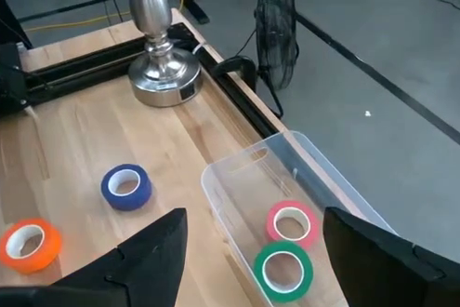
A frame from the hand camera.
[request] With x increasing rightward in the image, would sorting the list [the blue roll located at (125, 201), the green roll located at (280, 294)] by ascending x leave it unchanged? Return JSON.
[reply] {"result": "yes"}
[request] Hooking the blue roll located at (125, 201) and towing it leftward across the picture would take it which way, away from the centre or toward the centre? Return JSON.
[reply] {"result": "away from the centre"}
